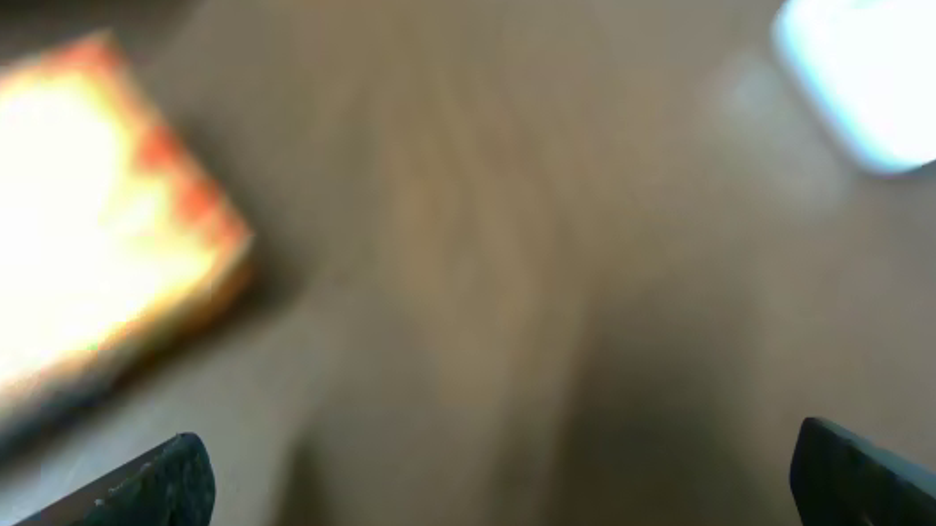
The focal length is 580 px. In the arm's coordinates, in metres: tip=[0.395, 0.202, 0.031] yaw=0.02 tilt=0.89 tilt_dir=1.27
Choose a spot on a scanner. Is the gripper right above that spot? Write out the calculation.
Scanner: pixel (922, 59)
Where the gripper would land: (424, 488)
Offset right in the image ≈ 0.167 m
Offset up in the image ≈ 0.146 m
Image right, in the arm's axes = (cos(yaw), sin(yaw)) = (cos(0.02), sin(0.02)) = (1.000, 0.020)
Image up, in the arm's axes = (-sin(yaw), cos(yaw)) = (-0.020, 1.000)
Move = offset right × image right + offset up × image up = 0.167 × (1.000, 0.020) + 0.146 × (-0.020, 1.000) = (0.164, 0.149) m
Goal = tip + move = (0.395, 0.202) + (0.164, 0.149) = (0.559, 0.351) m
Distance to move = √(0.164² + 0.149²) = 0.222 m
Lined up (within 0.02 m)? 0.222 ≥ 0.02, so no
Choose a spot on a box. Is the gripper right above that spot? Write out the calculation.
Box: pixel (71, 219)
Where the gripper would land: (424, 488)
Offset right in the image ≈ -0.072 m
Offset up in the image ≈ 0.040 m
Image right, in the arm's axes = (cos(yaw), sin(yaw)) = (cos(0.02), sin(0.02)) = (1.000, 0.020)
Image up, in the arm's axes = (-sin(yaw), cos(yaw)) = (-0.020, 1.000)
Move = offset right × image right + offset up × image up = -0.072 × (1.000, 0.020) + 0.040 × (-0.020, 1.000) = (-0.073, 0.039) m
Goal = tip + move = (0.395, 0.202) + (-0.073, 0.039) = (0.322, 0.241) m
Distance to move = √((-0.073)² + 0.039²) = 0.083 m
Lined up (within 0.02 m)? 0.083 ≥ 0.02, so no
